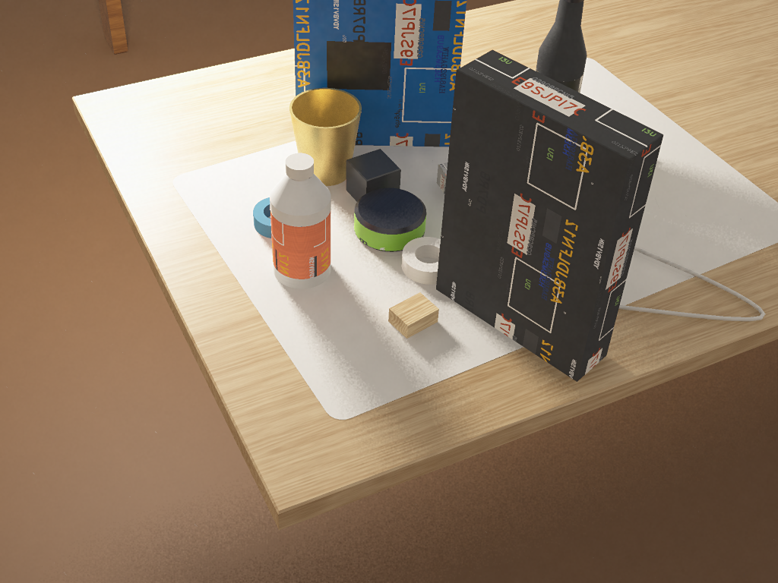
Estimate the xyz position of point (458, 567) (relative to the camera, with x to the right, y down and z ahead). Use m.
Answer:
(0.108, 0.431, 1.671)

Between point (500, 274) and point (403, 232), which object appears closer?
point (500, 274)

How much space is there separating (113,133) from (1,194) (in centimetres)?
100.0

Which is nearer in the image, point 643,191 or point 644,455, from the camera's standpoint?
point 643,191

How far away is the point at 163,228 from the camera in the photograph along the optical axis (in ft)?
4.18

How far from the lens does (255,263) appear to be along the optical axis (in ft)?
4.05

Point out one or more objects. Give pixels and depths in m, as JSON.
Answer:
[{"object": "cup", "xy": [326, 140], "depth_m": 1.282}]

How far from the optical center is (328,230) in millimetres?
1174

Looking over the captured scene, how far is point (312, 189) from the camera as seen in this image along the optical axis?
113.3 cm

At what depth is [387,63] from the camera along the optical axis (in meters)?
1.32

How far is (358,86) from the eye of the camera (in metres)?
1.34

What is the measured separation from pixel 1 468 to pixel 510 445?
33.72 inches

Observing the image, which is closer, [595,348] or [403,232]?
[595,348]

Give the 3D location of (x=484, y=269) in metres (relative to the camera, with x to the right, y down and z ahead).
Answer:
(0.101, -0.023, 1.134)

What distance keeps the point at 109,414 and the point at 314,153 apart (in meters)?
0.79

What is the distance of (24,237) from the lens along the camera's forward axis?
7.199 ft

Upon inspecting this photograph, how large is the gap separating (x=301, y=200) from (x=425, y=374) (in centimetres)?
22.5

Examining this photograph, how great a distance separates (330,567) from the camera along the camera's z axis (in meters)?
1.66
